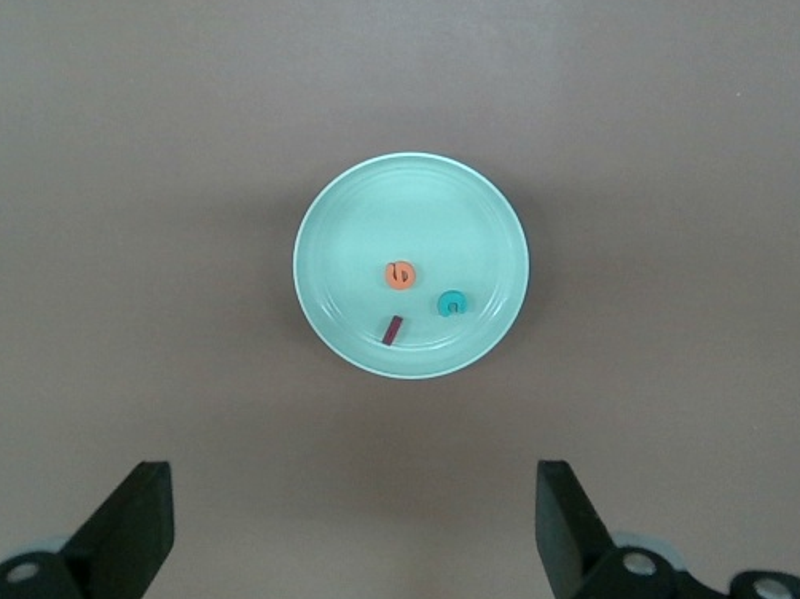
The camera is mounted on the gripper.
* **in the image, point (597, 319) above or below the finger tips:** above
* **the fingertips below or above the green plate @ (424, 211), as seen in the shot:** below
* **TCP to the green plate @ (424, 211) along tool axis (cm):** 36.9
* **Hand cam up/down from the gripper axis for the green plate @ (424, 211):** up
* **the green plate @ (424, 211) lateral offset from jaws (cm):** right: 3.5
